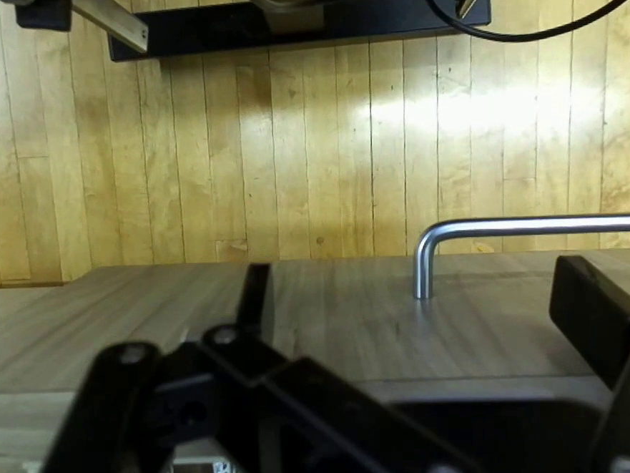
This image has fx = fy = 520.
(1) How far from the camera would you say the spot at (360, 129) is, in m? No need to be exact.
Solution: Around 0.92 m
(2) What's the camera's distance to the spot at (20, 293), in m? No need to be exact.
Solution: Around 0.84 m
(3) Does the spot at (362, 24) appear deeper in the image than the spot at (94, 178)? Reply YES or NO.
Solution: NO
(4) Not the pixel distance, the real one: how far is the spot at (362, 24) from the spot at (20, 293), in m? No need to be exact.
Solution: Around 0.68 m
